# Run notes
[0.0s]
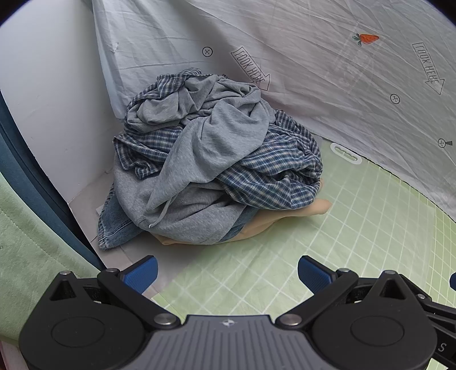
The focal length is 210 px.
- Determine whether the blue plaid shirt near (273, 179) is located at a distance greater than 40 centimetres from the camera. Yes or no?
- No.
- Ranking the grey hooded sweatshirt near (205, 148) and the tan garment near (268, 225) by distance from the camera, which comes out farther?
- the tan garment
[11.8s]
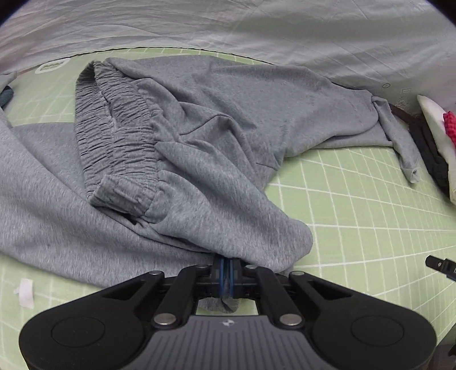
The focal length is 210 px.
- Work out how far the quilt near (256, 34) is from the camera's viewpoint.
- Estimated at 36.7 centimetres.
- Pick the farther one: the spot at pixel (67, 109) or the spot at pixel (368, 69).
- I'd go with the spot at pixel (368, 69).
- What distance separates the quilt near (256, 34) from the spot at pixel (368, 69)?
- My estimate is 31.0 centimetres.
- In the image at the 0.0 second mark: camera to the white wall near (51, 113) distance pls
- 26.8 centimetres or so.
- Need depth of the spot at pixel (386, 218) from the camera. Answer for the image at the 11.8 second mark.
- About 25.4 centimetres from the camera.
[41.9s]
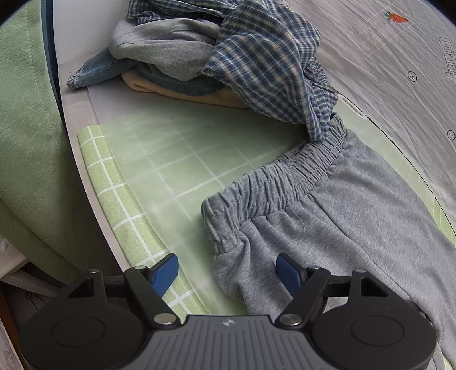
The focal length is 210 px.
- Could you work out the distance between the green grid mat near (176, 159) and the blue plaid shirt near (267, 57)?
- Estimated: 15.5 centimetres.
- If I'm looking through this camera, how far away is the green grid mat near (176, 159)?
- The depth is 24.6 centimetres.
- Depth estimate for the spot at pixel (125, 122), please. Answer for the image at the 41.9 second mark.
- It's about 26.2 centimetres away.
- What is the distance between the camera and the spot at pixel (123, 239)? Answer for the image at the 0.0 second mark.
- Approximately 32.4 centimetres.
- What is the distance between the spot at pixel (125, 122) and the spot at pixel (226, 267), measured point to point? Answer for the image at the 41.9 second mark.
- Approximately 23.6 centimetres.
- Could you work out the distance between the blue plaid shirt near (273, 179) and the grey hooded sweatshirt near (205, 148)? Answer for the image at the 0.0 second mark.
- Estimated: 9.7 centimetres.
